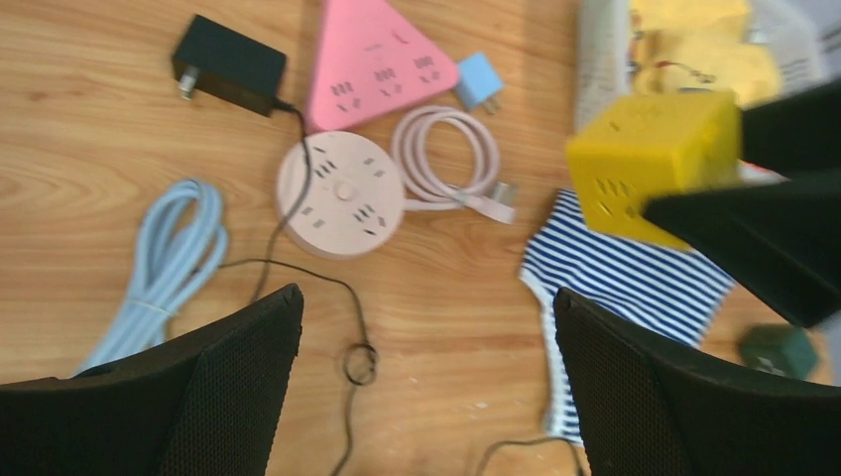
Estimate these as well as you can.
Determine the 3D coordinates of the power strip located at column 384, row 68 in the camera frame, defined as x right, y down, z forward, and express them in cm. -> (-3.8, -14.8, 36.5)
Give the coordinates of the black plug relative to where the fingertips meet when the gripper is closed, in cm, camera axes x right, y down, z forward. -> (-14.9, -15.0, 16.6)
